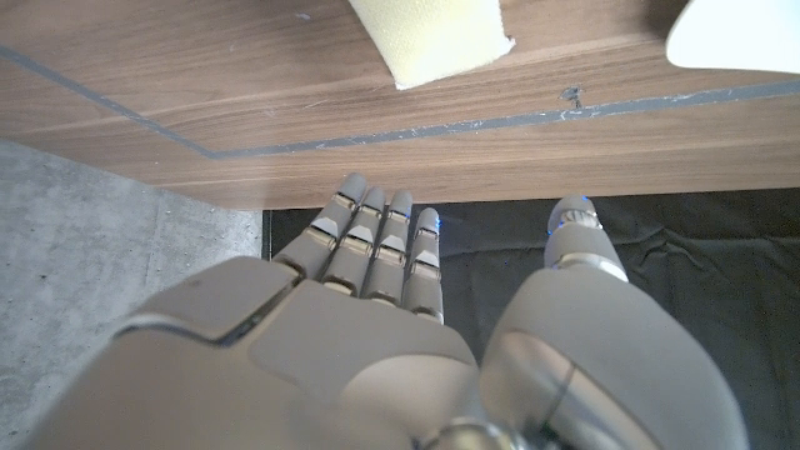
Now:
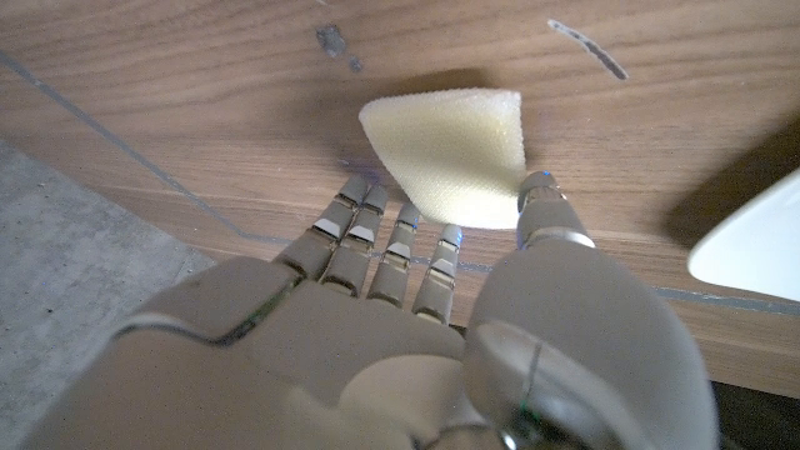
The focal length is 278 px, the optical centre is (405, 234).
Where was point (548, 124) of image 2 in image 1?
out of view
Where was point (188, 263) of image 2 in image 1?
[162, 205]
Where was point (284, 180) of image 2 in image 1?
[240, 64]
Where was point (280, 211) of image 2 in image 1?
[245, 111]
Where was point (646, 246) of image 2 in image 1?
[627, 51]
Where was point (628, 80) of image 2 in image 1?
out of view
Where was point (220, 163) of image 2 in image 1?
[159, 58]
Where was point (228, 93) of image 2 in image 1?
out of view
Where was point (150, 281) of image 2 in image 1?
[132, 230]
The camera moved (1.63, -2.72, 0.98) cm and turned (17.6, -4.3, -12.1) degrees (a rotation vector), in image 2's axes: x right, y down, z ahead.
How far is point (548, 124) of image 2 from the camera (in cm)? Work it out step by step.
Match in image 1: out of view, so can't triangulate
Estimated depth: about 13.0 cm
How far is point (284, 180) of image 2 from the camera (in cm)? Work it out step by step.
Match in image 1: (240, 64)
Lens distortion: small, but non-square pixels can throw off triangulation
Estimated depth: about 23.5 cm
